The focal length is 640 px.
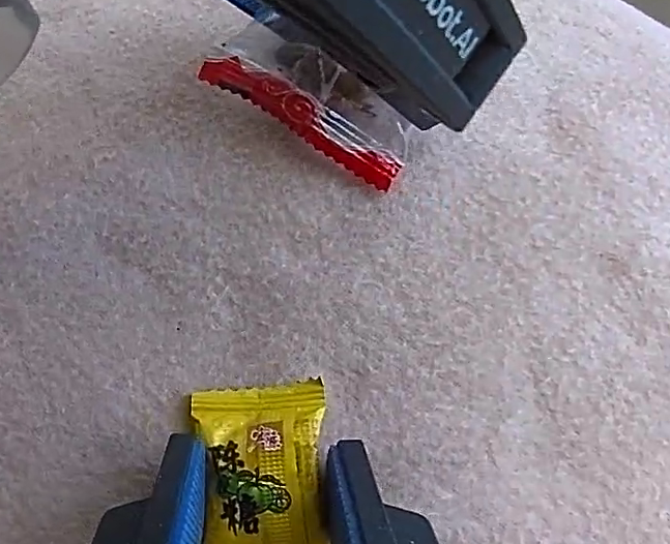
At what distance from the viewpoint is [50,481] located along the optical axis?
0.390ft

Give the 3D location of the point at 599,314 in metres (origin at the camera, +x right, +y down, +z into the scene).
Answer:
(0.063, 0.010, 0.143)

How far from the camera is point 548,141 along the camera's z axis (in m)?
0.165

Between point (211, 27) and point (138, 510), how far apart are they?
0.136 metres

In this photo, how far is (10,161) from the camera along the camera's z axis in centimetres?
15.2

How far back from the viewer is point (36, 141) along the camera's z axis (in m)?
0.155

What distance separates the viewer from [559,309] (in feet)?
0.468

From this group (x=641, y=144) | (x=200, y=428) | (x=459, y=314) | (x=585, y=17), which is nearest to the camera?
(x=200, y=428)

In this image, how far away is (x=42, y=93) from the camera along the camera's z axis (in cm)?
16.2

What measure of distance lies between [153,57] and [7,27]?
0.082 m

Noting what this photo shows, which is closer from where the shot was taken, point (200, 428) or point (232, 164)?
point (200, 428)

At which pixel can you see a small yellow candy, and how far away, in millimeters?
(262, 508), 114 millimeters

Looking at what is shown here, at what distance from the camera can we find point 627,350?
0.140m

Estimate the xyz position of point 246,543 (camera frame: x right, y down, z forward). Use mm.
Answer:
(-16, 51, 111)

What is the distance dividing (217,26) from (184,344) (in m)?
0.097

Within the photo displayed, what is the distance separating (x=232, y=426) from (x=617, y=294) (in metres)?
0.096

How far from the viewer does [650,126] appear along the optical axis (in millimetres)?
169

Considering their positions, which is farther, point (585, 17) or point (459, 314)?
point (585, 17)
